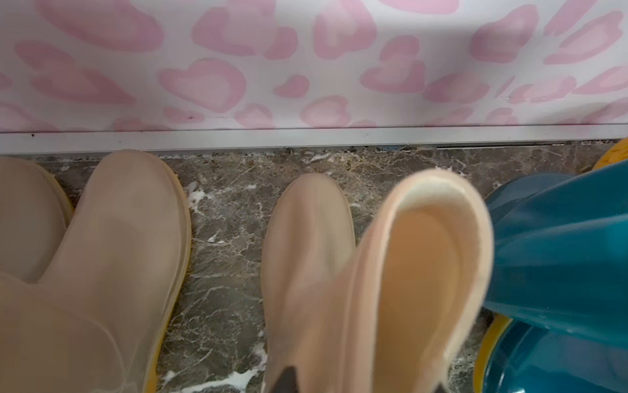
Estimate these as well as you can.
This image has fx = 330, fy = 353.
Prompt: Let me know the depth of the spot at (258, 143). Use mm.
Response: approx. 367 millimeters

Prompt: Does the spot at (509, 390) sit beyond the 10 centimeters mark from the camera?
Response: yes

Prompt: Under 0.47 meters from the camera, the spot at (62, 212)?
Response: yes

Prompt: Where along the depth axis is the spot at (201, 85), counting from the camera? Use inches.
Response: approx. 12.5 inches

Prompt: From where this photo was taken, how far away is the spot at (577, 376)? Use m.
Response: approx. 0.196 meters

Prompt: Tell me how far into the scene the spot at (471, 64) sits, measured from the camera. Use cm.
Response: approx. 30.5 centimeters

